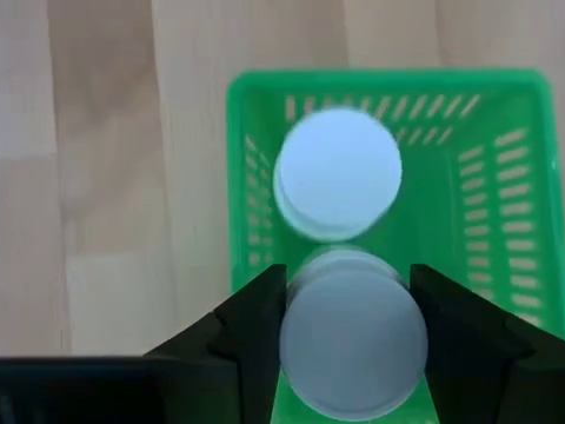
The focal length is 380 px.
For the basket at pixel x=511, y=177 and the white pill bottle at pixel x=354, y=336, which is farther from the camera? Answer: The basket
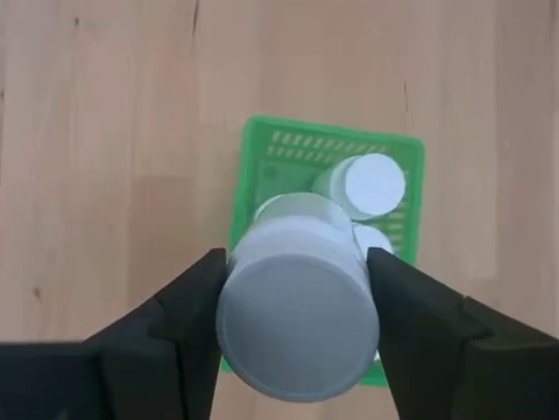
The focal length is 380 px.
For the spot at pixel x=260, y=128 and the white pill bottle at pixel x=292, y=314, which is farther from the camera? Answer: The spot at pixel x=260, y=128
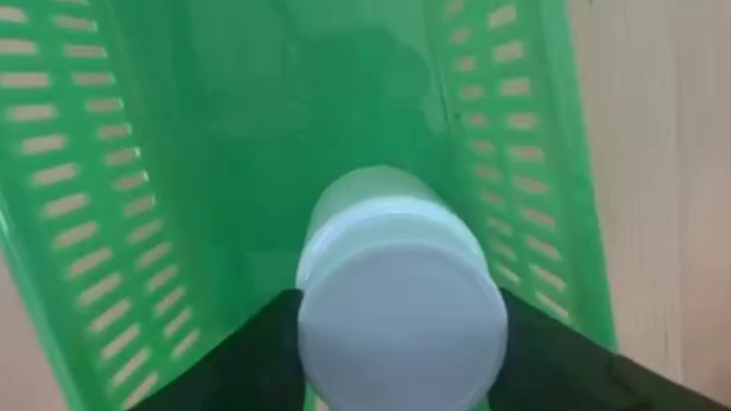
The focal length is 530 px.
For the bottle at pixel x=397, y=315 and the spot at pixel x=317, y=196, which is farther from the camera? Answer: The spot at pixel x=317, y=196
